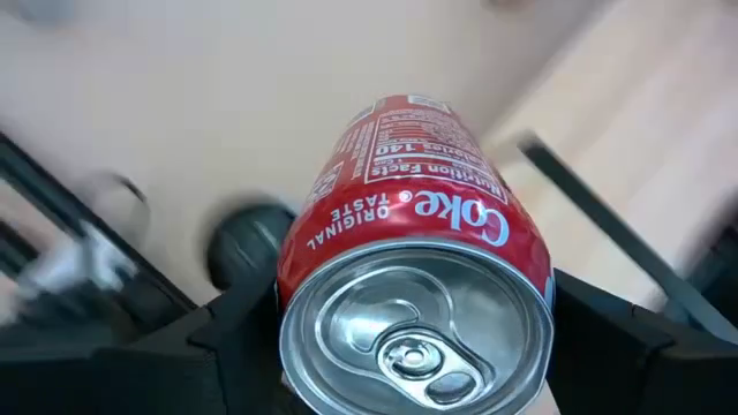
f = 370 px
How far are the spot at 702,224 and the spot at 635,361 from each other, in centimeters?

Close to 41.5 cm.

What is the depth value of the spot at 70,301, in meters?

Maybe 0.265 m.

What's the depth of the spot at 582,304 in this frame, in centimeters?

About 7.6 cm from the camera.

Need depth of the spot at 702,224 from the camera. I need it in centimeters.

The depth is 36.6 cm.

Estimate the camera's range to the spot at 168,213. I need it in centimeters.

Looks like 30.6 cm.

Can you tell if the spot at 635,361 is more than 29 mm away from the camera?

yes

